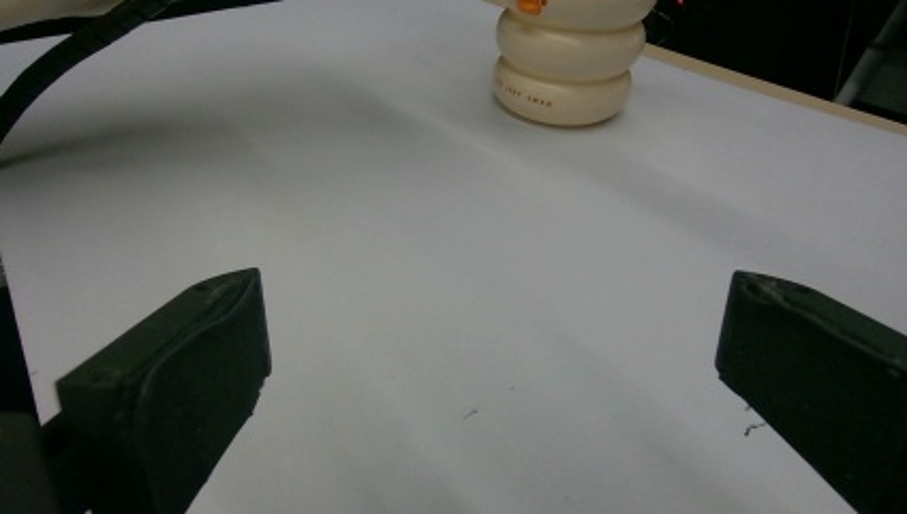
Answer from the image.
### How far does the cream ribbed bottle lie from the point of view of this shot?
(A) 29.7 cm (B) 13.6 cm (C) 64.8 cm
(A) 29.7 cm

